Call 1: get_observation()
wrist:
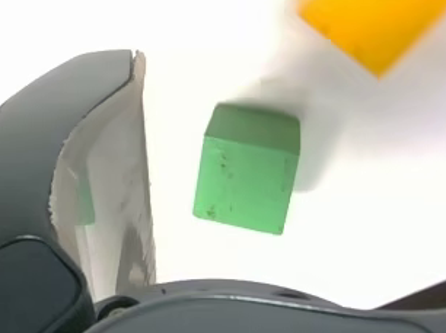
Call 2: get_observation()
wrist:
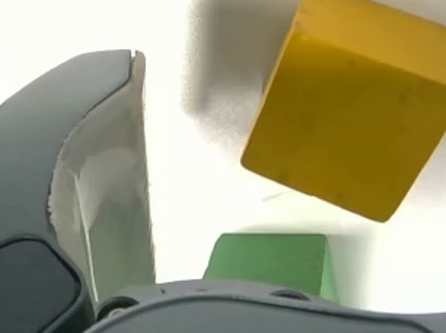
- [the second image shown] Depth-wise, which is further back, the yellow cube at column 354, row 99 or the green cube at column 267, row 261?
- It's the green cube.
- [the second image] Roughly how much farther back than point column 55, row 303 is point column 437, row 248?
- 0.134 m.
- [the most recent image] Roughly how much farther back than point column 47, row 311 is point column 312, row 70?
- It's 0.069 m deeper.
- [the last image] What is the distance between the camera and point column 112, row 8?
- Close to 0.176 m.
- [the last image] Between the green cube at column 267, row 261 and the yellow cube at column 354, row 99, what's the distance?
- Straight line: 0.085 m.
